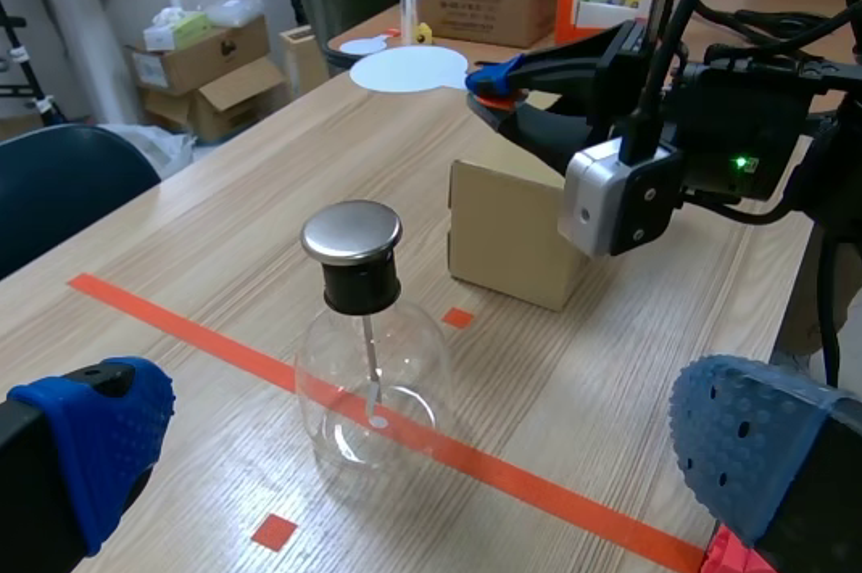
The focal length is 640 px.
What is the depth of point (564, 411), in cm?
41.1
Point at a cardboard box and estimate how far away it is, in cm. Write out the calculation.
Pixel: (223, 52)
Endpoints: (136, 76), (268, 44)
Span in the image = sqrt((268 - 136)^2 + (76 - 44)^2) = 136 px
Actual span: about 48.4 cm
Distance = focal length * actual span / span in the image = 640 * 48.4 / 136 = 227.8 cm
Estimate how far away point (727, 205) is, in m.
0.317
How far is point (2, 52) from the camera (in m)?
2.133
